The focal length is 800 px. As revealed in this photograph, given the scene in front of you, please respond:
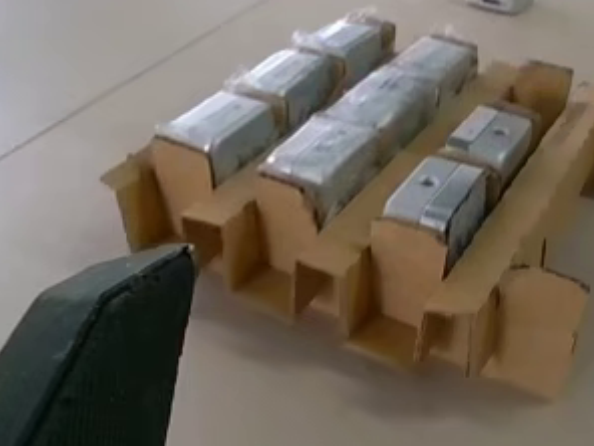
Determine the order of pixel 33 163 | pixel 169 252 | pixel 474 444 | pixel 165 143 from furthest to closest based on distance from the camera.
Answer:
pixel 33 163 > pixel 165 143 > pixel 474 444 > pixel 169 252

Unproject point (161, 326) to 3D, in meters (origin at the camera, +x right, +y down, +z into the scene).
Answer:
(-0.015, 0.012, 0.091)

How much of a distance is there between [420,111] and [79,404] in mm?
256

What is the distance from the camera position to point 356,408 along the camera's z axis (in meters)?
0.243

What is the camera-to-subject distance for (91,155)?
14.31 inches

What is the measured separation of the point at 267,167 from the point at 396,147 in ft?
0.187

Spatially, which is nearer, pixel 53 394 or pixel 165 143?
pixel 53 394

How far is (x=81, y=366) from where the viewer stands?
7.1 cm

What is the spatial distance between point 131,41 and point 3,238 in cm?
18.8

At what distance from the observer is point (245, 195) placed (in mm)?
268

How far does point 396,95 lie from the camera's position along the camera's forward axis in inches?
11.94

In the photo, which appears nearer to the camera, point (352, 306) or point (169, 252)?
point (169, 252)

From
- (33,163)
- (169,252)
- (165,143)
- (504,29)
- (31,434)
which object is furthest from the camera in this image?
(504,29)

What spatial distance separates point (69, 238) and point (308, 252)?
0.110 m

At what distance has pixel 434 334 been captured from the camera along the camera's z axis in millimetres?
241

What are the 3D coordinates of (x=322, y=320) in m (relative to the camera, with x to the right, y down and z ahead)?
(0.009, 0.034, 0.277)

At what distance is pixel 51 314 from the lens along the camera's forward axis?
0.078m

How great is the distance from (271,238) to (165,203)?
4.7cm

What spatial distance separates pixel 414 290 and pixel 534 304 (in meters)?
0.039

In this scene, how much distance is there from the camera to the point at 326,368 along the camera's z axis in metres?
0.257

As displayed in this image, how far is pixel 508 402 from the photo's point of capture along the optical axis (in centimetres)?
24.3

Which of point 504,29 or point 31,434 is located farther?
point 504,29

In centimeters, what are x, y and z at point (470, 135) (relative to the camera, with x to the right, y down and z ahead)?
(6.4, -3.2, 28.8)
